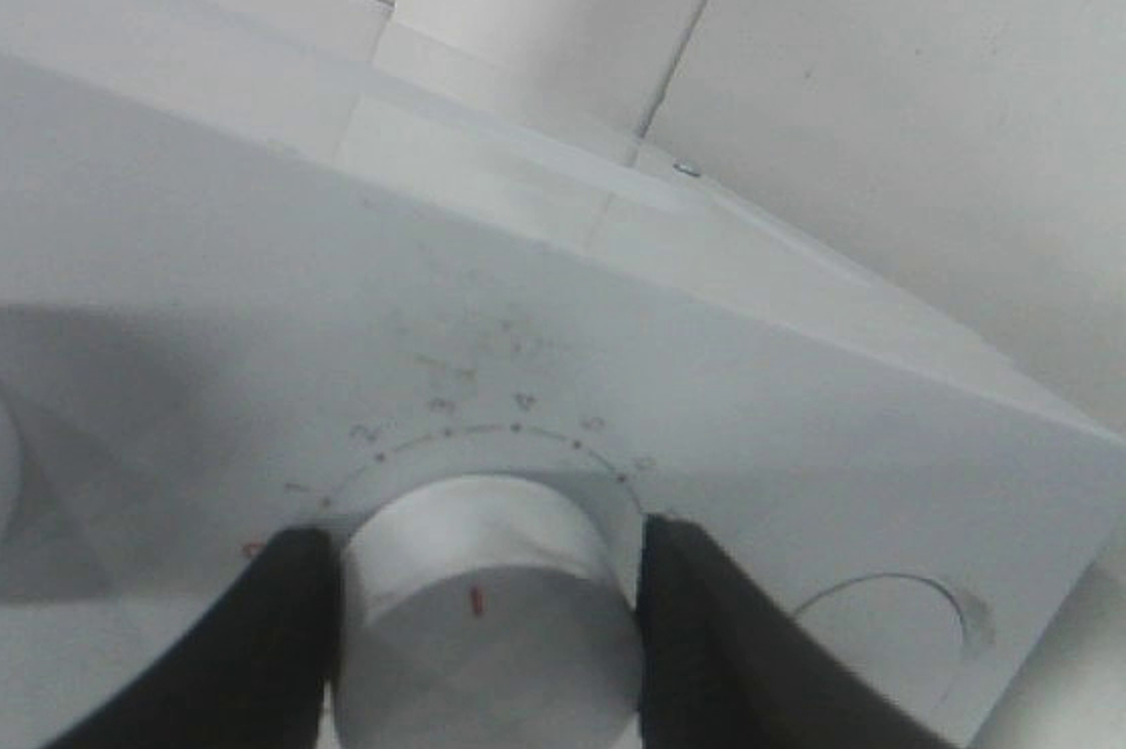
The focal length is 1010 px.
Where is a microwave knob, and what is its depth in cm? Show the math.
Pixel: (478, 679)
Opposite edges: (341, 638), (638, 638)
Apparent size = 638 - 341 = 297 px
Physical size ~ 3.3 cm
Distance = focal length * physical size / apparent size = 1010 * 3.3 / 297 = 11.2 cm
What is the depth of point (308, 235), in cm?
10.8
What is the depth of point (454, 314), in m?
0.115
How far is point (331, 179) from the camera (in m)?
0.106
